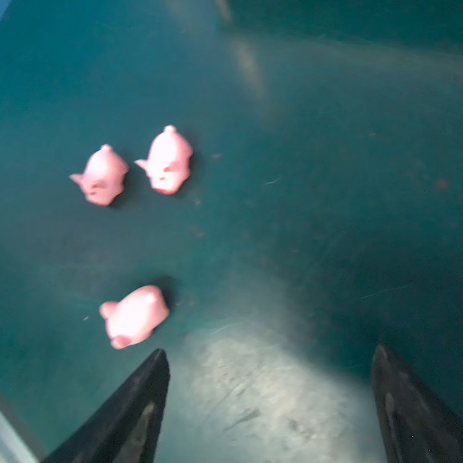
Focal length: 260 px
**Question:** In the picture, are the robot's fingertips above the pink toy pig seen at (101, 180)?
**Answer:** No

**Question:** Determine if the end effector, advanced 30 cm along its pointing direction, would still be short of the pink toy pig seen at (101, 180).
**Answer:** No

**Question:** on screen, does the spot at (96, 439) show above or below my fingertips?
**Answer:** Below

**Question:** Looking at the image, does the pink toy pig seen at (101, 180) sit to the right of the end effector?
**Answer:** No

